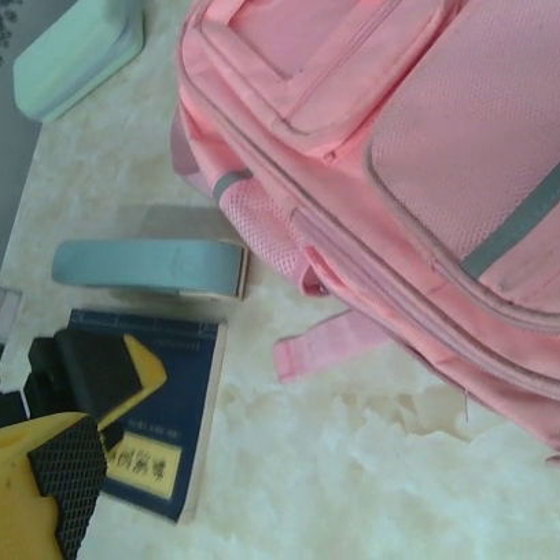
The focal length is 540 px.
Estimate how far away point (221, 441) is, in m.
0.355
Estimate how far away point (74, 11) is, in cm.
52.9
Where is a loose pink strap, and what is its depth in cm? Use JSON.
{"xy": [334, 341], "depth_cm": 32.8}
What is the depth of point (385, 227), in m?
0.243
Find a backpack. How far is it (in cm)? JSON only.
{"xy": [526, 148], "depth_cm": 20.8}
